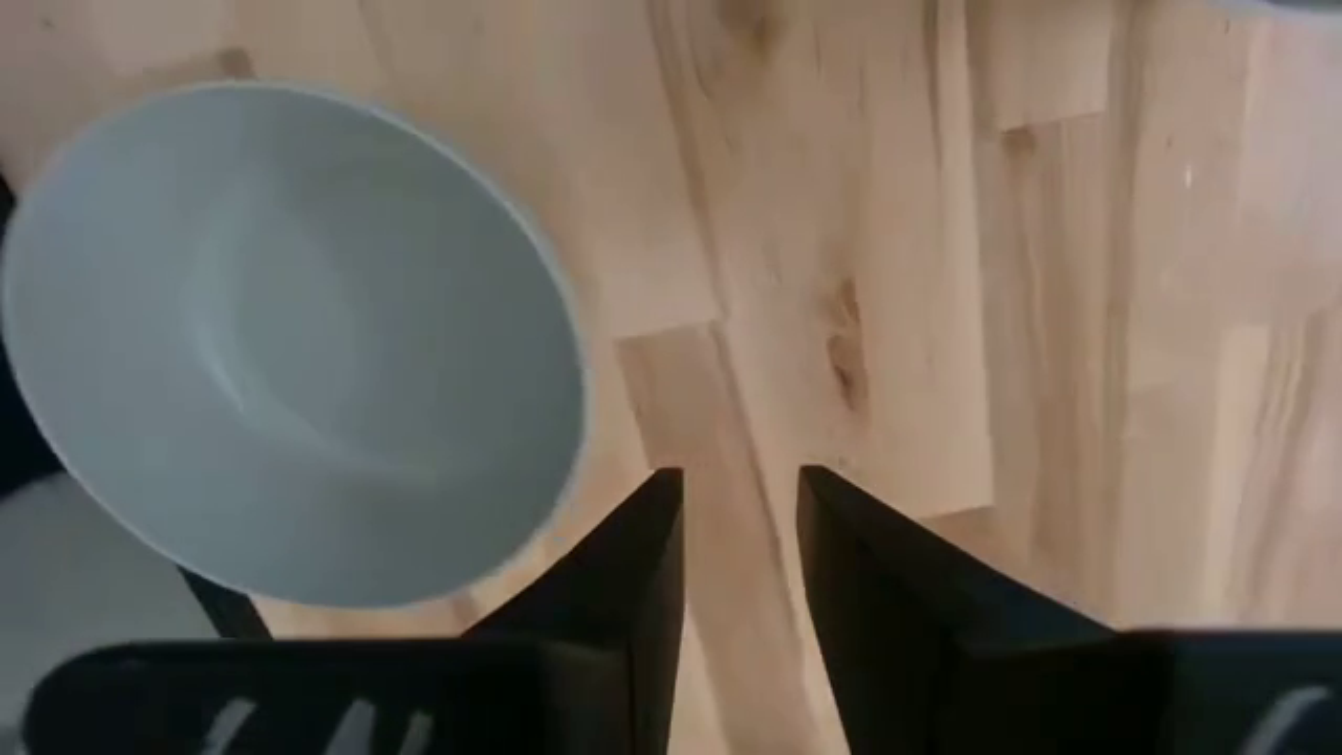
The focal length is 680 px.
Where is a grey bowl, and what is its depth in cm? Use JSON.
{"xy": [296, 347], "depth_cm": 24.3}
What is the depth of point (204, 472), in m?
0.224
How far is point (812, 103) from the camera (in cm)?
21.5
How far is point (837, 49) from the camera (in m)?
0.209
